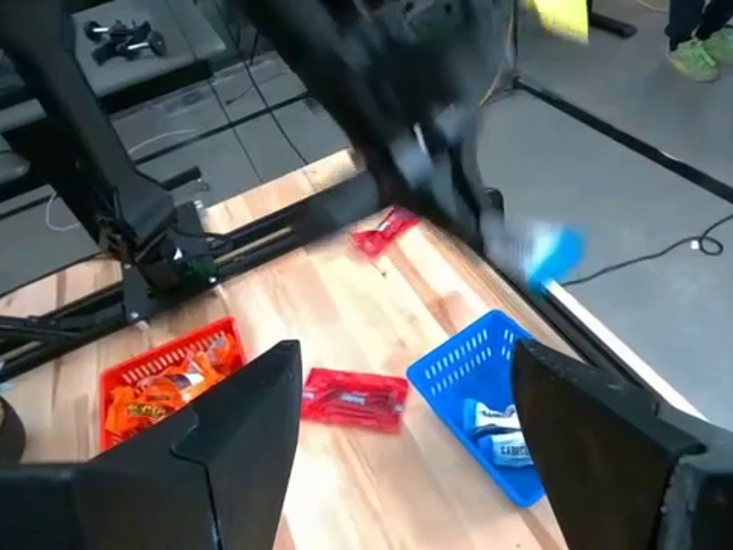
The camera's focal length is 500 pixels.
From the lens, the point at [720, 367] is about 1.34 m away.
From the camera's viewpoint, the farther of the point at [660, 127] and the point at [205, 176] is the point at [205, 176].
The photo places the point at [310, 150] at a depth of 2.48 m.
